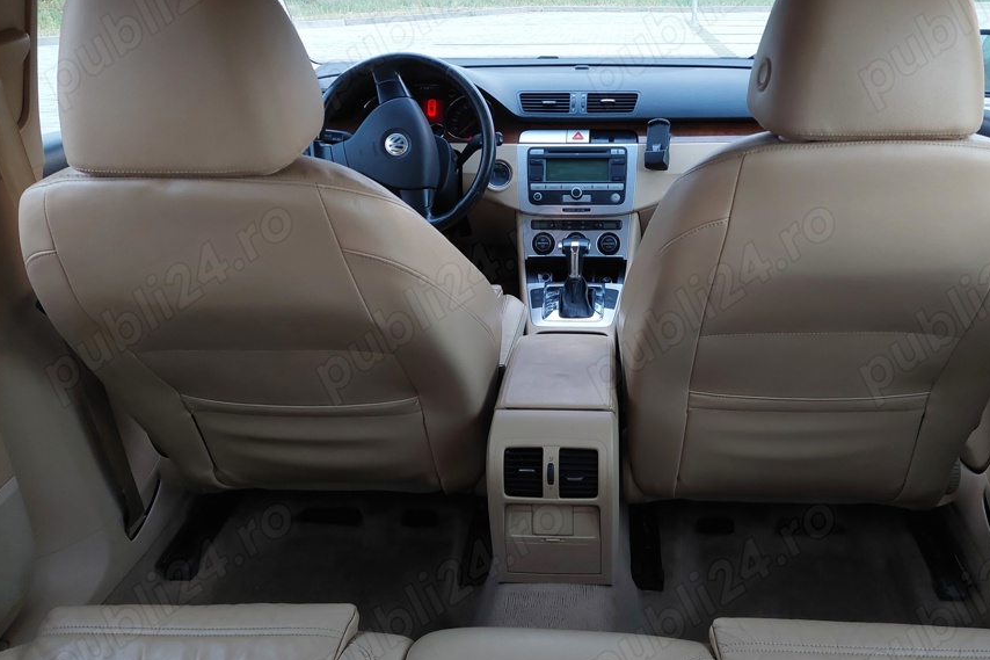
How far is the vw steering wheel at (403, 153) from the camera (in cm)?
173.5
